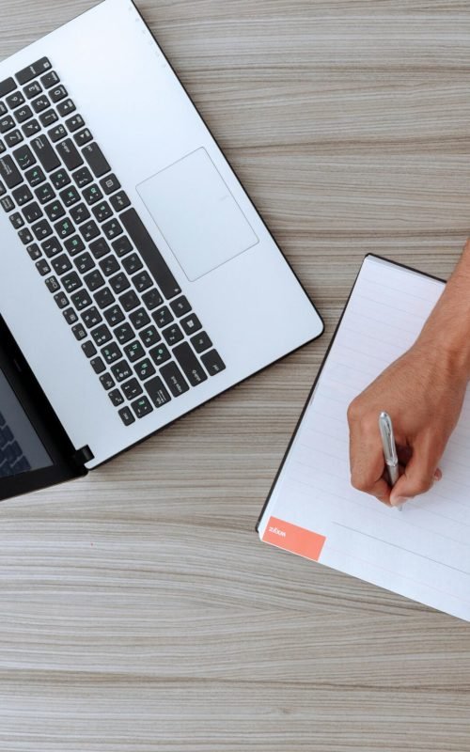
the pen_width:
1.0 cm.
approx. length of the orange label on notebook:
5.1 cm.
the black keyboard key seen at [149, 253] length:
8.8 cm.
